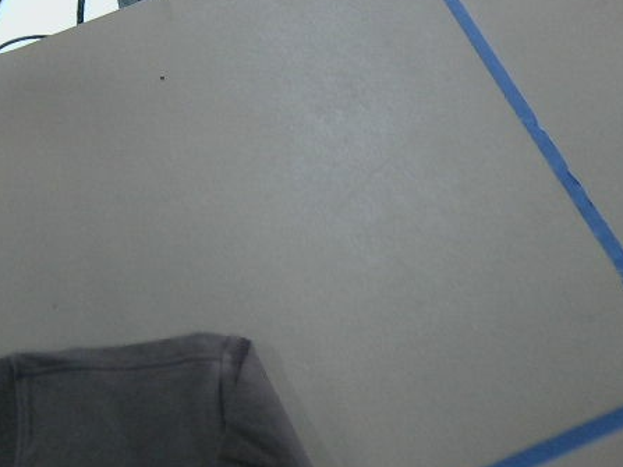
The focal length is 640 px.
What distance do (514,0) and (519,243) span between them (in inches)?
7.42

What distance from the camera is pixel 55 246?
419 mm

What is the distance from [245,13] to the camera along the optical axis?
483 mm

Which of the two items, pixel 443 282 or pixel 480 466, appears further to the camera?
pixel 443 282

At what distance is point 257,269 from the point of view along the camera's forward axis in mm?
398

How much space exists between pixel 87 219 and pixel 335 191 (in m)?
0.17

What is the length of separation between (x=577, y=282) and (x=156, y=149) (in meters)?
0.28

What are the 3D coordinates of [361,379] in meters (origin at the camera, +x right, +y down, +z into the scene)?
(0.028, 0.083, 0.364)

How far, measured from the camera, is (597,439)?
33.9cm

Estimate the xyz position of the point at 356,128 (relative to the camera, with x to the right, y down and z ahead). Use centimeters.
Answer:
(3.0, -7.0, 43.2)

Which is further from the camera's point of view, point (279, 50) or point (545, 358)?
point (279, 50)

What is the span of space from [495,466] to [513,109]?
0.22 m

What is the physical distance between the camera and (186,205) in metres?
0.42

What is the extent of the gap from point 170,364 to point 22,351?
0.309 ft

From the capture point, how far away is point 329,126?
0.43 meters

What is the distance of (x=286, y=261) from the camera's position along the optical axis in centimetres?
39.8

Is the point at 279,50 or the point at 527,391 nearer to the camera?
the point at 527,391

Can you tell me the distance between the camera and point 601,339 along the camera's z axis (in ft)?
1.18

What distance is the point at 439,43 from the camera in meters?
0.45

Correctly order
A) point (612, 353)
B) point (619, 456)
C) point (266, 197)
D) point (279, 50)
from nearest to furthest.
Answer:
point (619, 456) < point (612, 353) < point (266, 197) < point (279, 50)

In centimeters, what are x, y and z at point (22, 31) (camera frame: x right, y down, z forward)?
(-28.8, -20.2, 64.0)

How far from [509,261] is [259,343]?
15.5cm

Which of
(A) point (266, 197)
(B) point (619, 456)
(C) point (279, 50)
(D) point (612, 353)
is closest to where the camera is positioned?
(B) point (619, 456)
